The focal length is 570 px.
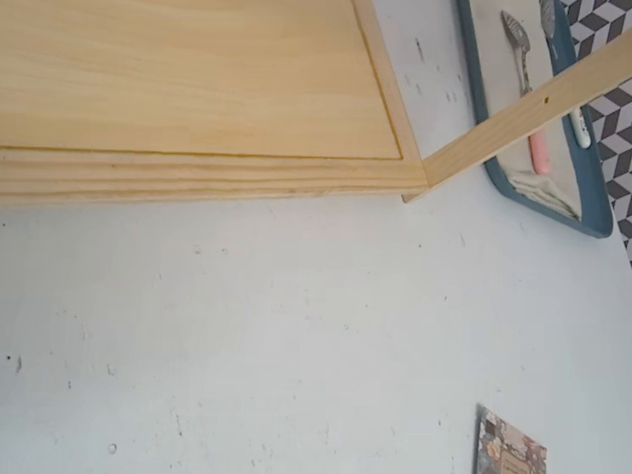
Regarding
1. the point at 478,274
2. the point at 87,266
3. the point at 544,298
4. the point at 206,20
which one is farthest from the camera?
the point at 544,298

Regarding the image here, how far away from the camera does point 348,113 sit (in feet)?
1.198

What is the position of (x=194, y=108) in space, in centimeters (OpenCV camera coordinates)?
(-5.9, -5.8, 28.7)

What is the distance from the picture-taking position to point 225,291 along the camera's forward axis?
29.0cm

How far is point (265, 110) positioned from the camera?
0.318 meters

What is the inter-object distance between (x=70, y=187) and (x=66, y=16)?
7.8 centimetres

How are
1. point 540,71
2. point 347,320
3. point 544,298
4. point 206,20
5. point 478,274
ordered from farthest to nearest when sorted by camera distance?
1. point 540,71
2. point 544,298
3. point 478,274
4. point 347,320
5. point 206,20

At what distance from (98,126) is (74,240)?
0.047m

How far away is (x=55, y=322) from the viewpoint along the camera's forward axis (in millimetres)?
231

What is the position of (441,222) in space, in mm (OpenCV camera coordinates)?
(96, -8, 436)

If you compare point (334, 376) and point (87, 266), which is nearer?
point (87, 266)

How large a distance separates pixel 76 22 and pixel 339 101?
0.530ft

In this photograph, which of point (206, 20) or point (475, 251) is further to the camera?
point (475, 251)

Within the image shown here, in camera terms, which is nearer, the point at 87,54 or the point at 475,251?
the point at 87,54

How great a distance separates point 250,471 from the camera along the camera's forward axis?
10.47 inches

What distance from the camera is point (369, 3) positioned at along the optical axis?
423 mm

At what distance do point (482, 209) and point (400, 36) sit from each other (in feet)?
0.488

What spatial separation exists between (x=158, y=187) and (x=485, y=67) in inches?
14.72

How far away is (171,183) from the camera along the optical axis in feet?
0.857

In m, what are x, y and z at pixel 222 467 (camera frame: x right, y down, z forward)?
(-0.043, 0.100, 0.257)

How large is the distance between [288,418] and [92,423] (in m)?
0.100

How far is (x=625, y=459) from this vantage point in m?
0.509

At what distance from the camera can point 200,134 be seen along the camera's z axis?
0.929 ft
